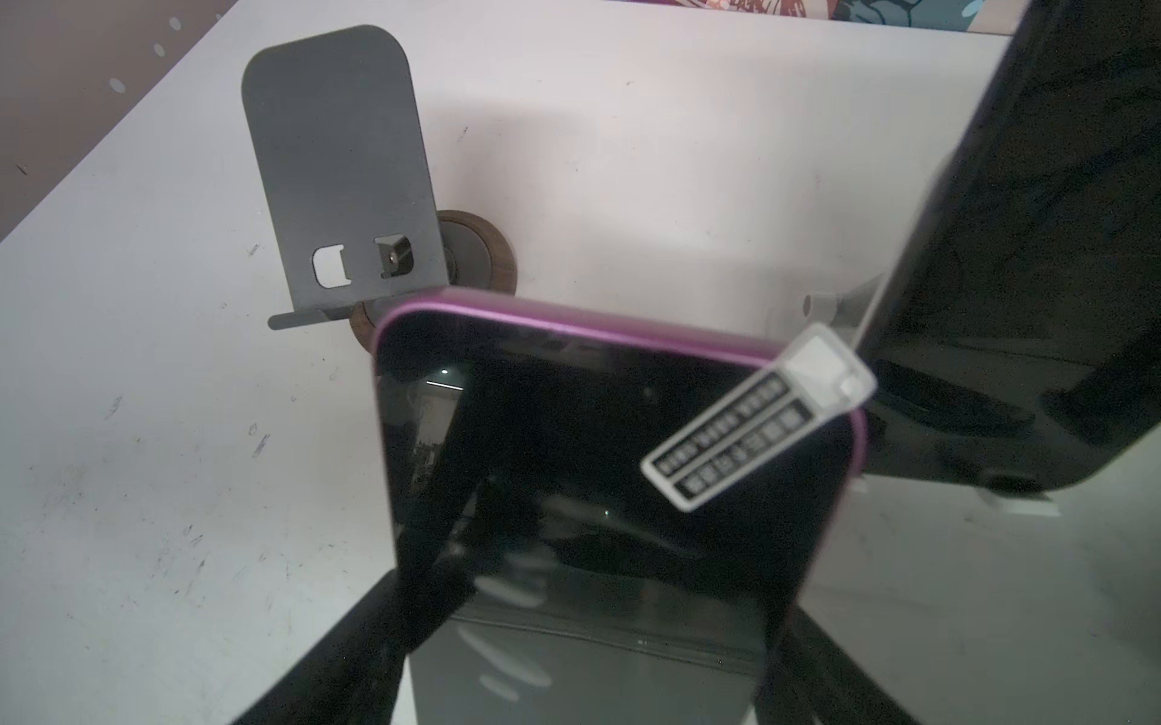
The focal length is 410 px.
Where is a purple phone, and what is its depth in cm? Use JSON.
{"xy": [534, 647], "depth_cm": 8.3}
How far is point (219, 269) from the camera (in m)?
0.253
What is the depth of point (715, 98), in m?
0.262
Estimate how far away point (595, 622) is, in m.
0.077
